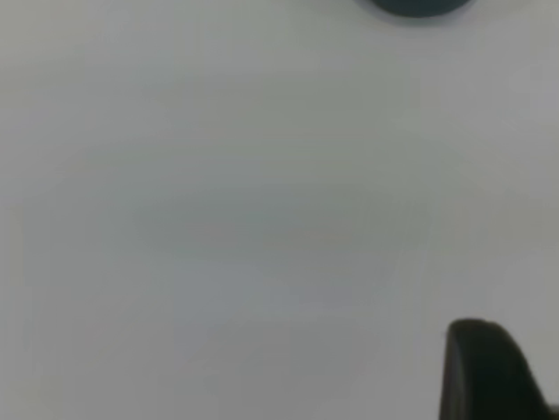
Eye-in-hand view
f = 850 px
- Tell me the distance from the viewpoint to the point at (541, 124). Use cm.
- That's 52.7 centimetres.
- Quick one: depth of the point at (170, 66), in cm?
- It's roughly 53.9 centimetres from the lens.
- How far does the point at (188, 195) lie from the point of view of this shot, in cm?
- Looks like 50.2 centimetres.
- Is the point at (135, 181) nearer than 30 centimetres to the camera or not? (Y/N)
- N
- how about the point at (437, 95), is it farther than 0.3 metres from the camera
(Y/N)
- Y
